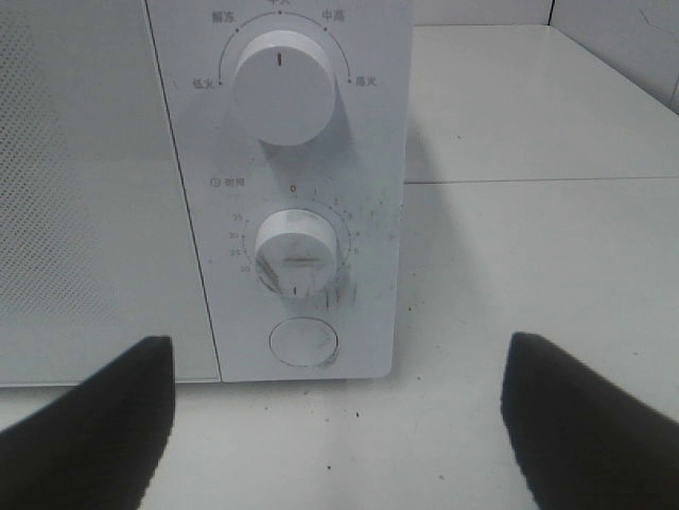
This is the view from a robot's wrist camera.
Prompt: Robot, is the timer knob under 2 inches from your finger tips?
Response: no

Prompt: Is the gripper pointing at the round button tightly enough, meaning within 1 inch?
Response: no

Prompt: Along the gripper's pointing direction, would the round button lie beyond a 10 inches advance?
Response: no

